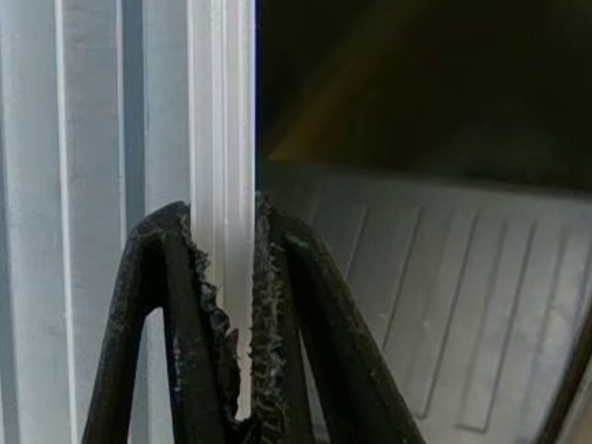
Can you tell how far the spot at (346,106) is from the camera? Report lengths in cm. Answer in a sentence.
The z-distance from the camera to the spot at (346,106) is 35.0 cm.
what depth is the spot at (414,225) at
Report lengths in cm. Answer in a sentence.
The image puts the spot at (414,225) at a depth of 33.6 cm.
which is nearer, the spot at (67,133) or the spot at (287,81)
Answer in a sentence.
Between the spot at (67,133) and the spot at (287,81), the one that comes first in depth is the spot at (67,133).
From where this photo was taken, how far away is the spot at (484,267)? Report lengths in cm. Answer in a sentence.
The distance between the lens and the spot at (484,267) is 32.3 cm.
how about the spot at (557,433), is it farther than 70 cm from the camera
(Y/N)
N
